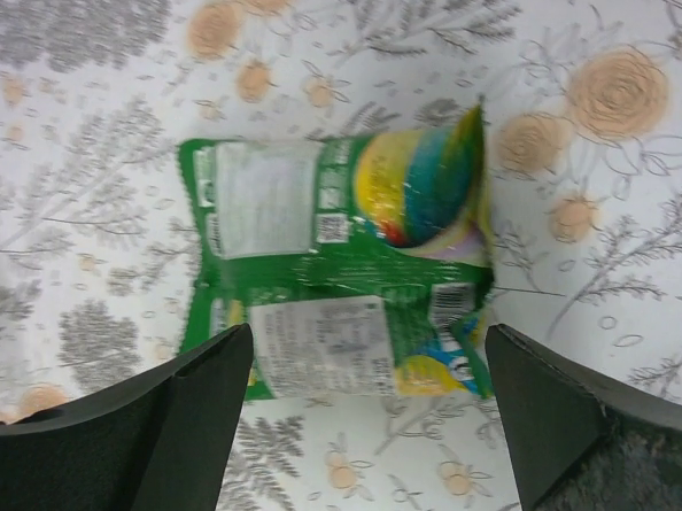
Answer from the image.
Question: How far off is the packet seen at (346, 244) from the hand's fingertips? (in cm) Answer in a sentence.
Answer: The distance from the fingertips to the packet seen at (346, 244) is 5.1cm.

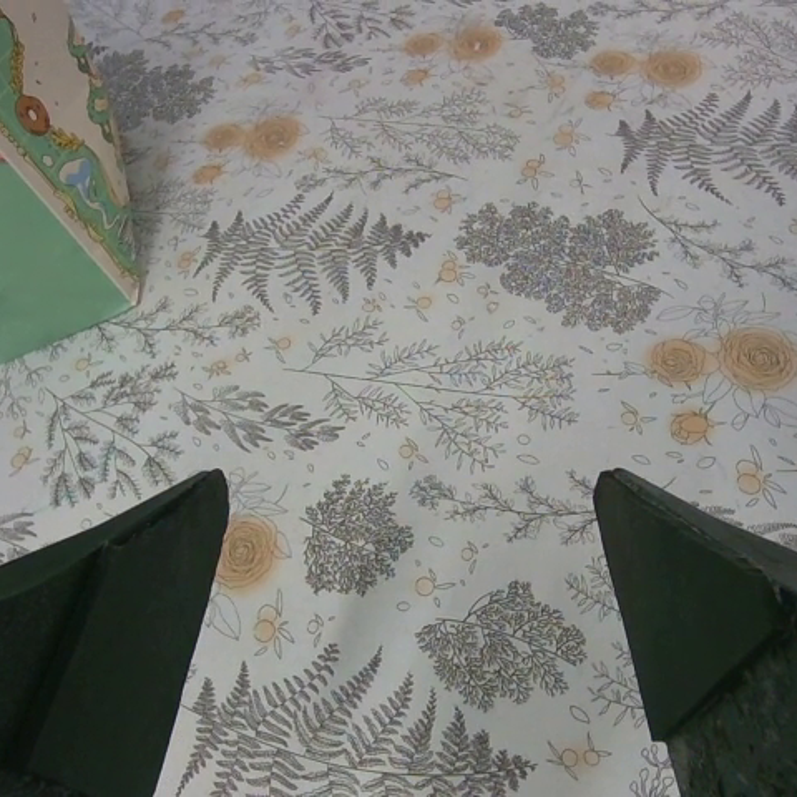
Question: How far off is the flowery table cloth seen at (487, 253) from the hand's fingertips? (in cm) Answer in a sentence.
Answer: The distance from the fingertips to the flowery table cloth seen at (487, 253) is 28.0cm.

